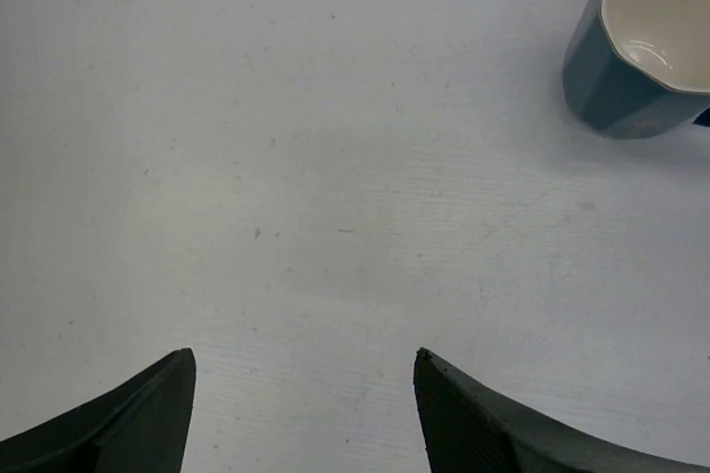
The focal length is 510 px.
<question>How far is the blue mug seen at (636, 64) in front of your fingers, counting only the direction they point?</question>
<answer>11.8cm</answer>
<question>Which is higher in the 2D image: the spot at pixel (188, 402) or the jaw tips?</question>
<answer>the jaw tips</answer>
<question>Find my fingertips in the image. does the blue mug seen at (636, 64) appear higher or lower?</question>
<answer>higher</answer>
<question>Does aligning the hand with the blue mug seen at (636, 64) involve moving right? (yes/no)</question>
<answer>yes</answer>
